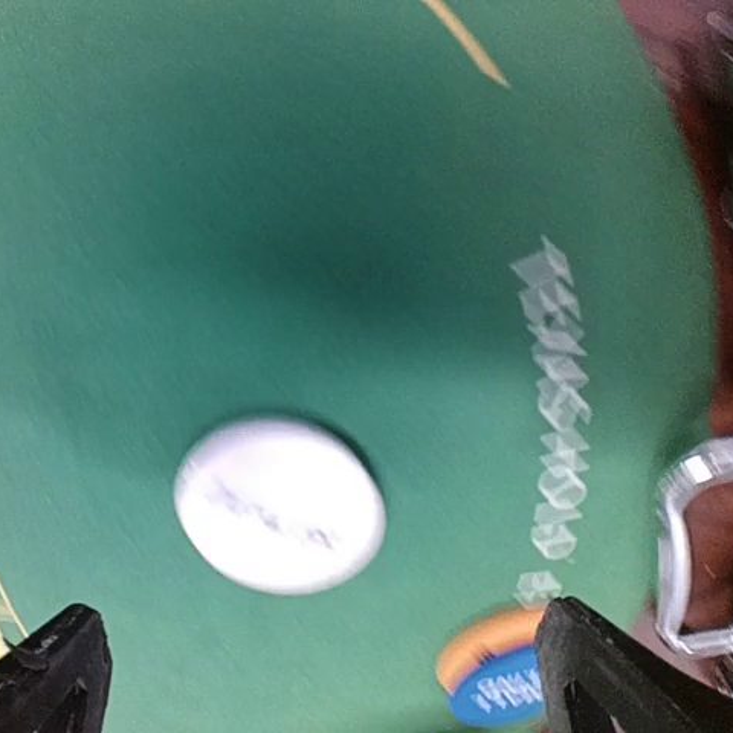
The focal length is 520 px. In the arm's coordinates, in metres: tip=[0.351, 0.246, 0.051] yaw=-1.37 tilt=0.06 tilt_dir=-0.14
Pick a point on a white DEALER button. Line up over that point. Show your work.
White DEALER button: at (280, 504)
Going straight down, the gripper lands at: (319, 537)
Gap right in the image ~ -0.009 m
Gap up in the image ~ 0.011 m
Image right, in the arm's axes = (cos(yaw), sin(yaw)) = (cos(-1.37), sin(-1.37)) = (0.199, -0.980)
Image up, in the arm's axes = (-sin(yaw), cos(yaw)) = (0.980, 0.199)
Move = gap right * image right + gap up * image up = -0.009 * (0.199, -0.980) + 0.011 * (0.980, 0.199) = (0.009, 0.011) m
Target = tip + move = (0.351, 0.246) + (0.009, 0.011) = (0.360, 0.257) m
Distance to move = sqrt(0.009**2 + 0.011**2) = 0.014 m
Lined up before the move (within 0.02 m)? 0.014 < 0.02, so yes
